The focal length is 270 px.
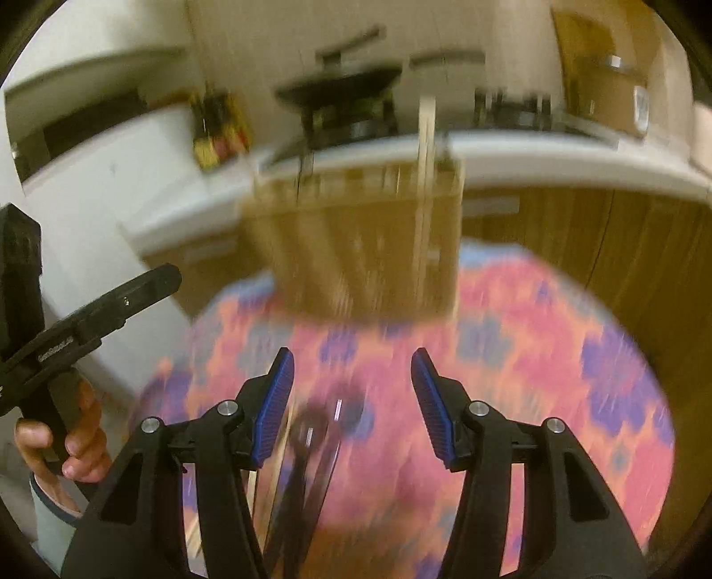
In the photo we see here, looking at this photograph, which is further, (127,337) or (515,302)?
(127,337)

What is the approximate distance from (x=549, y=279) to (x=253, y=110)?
99.3 centimetres

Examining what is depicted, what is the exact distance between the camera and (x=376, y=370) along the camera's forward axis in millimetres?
237

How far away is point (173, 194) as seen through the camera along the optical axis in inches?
23.63

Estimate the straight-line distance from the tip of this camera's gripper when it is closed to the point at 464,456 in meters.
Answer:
0.075

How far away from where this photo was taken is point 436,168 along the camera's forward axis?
205mm

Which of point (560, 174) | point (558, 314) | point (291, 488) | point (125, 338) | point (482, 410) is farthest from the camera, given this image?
point (125, 338)

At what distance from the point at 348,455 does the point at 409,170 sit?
24.3cm

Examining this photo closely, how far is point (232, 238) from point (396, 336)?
350 mm

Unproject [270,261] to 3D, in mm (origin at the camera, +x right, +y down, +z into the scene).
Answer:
(-80, -28, 252)

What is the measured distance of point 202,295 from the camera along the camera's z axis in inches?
22.36

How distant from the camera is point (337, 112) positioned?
52.4 centimetres

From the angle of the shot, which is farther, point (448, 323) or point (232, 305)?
point (232, 305)

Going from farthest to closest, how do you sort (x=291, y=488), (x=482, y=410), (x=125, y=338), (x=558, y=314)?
(x=125, y=338) → (x=558, y=314) → (x=291, y=488) → (x=482, y=410)

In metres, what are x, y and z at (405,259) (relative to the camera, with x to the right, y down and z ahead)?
(0.040, -0.024, 0.214)

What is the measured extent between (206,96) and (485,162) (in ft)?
2.717

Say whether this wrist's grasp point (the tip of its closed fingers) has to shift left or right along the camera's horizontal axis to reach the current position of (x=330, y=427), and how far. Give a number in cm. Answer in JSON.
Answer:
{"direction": "left", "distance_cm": 2.1}

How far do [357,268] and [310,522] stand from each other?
211mm

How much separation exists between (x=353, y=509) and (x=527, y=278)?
0.947ft

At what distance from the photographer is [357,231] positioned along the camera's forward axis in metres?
0.201

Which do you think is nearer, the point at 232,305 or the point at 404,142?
the point at 232,305

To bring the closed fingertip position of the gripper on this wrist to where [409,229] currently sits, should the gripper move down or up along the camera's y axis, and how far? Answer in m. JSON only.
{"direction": "up", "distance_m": 0.081}

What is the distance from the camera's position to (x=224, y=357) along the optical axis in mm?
284

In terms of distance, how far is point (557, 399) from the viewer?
0.169m

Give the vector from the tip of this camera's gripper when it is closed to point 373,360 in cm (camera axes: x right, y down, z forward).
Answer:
(1.6, 2.8, 11.7)

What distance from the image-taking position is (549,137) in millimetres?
329

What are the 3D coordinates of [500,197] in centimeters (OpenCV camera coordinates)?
(21.8, -14.0, 35.2)
